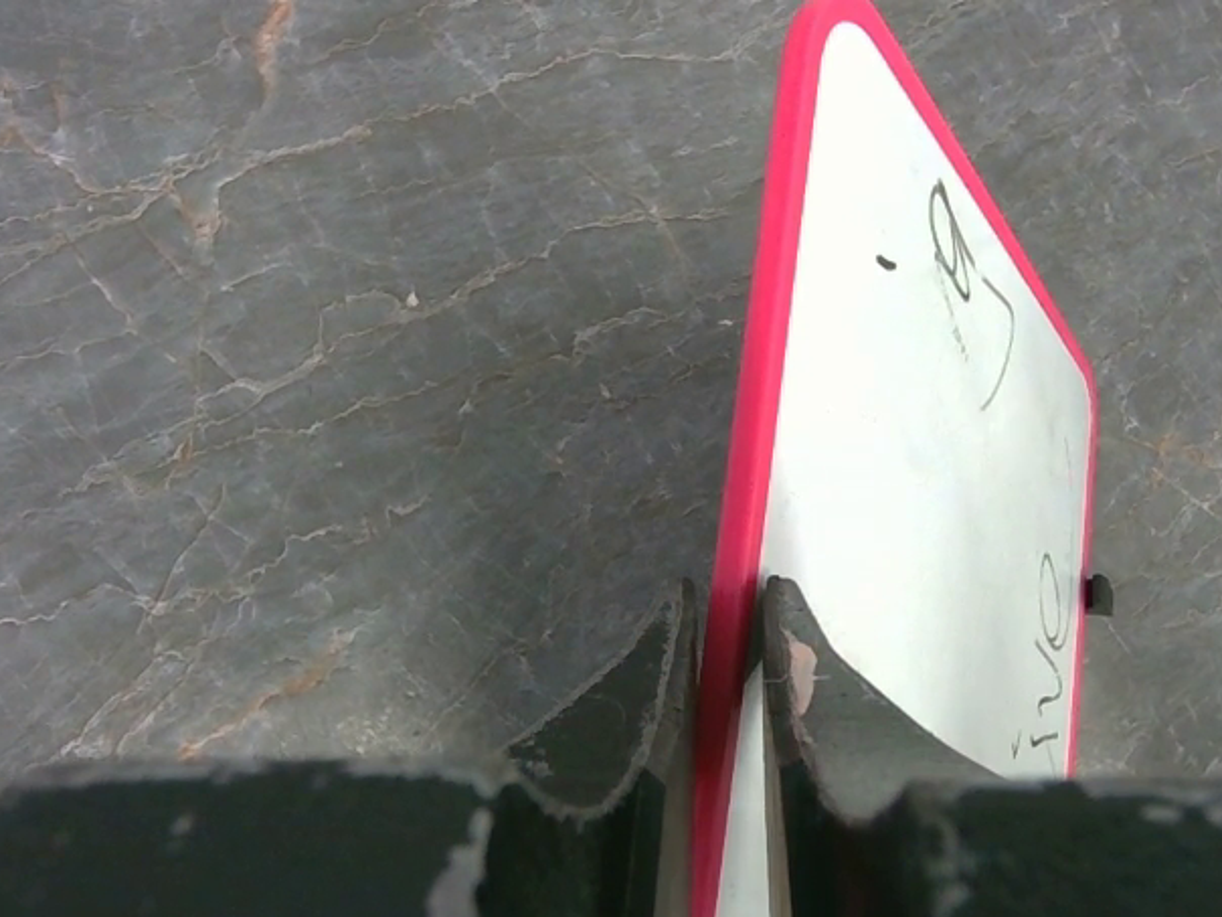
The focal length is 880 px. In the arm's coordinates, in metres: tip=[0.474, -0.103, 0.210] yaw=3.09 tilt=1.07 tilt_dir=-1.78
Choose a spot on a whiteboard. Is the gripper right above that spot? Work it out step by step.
Whiteboard: at (921, 436)
Where the gripper would land: (730, 597)
Offset right in the image ≈ 0.057 m
Offset up in the image ≈ 0.040 m
Image right, in the arm's axes = (cos(yaw), sin(yaw)) = (cos(3.09), sin(3.09)) = (-0.999, 0.052)
Image up, in the arm's axes = (-sin(yaw), cos(yaw)) = (-0.052, -0.999)
Move = offset right × image right + offset up × image up = 0.057 × (-0.999, 0.052) + 0.040 × (-0.052, -0.999) = (-0.059, -0.037) m
Target = tip + move = (0.474, -0.103) + (-0.059, -0.037) = (0.415, -0.140) m
Distance to move = √((-0.059)² + (-0.037)²) = 0.070 m
Lined up (within 0.02 m)? 0.070 ≥ 0.02, so no
